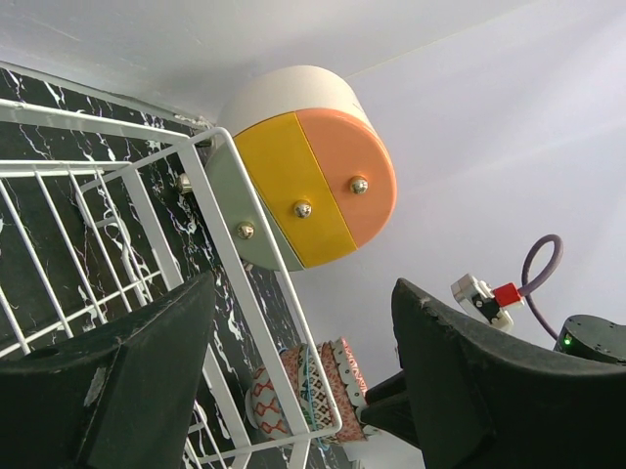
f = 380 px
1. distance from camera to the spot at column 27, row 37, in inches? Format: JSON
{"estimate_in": 11.6}
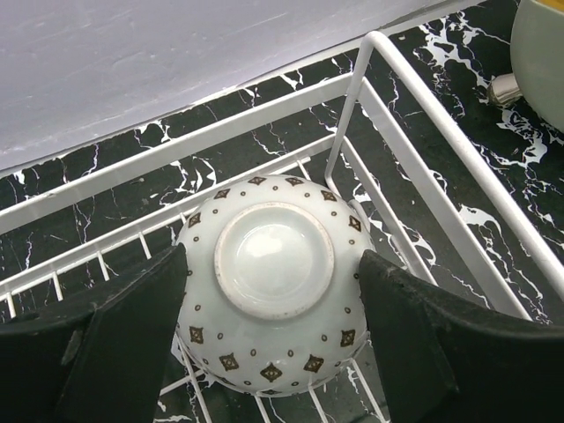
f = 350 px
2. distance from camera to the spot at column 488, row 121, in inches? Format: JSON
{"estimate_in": 11.0}
